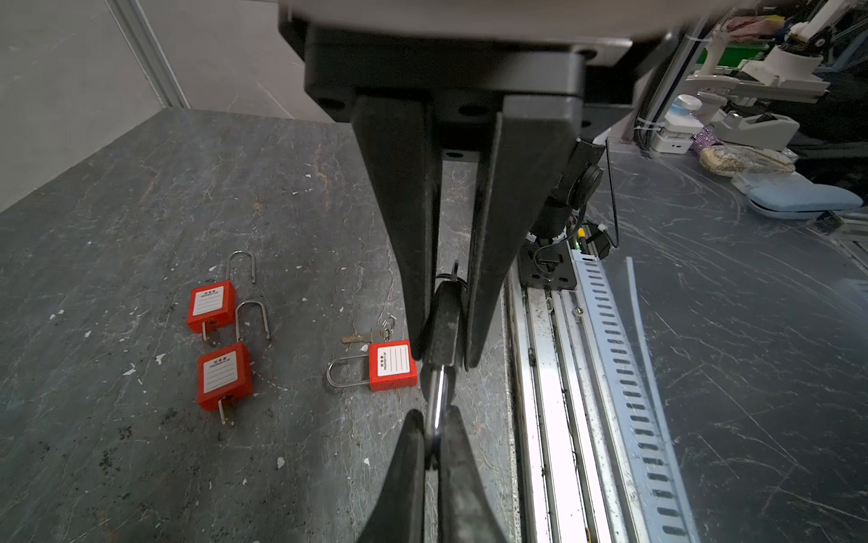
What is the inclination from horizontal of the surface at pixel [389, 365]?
2°

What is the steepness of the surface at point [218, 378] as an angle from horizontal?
1°

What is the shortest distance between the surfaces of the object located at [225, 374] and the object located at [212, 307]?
2.2 cm

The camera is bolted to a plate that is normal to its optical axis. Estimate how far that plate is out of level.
40°

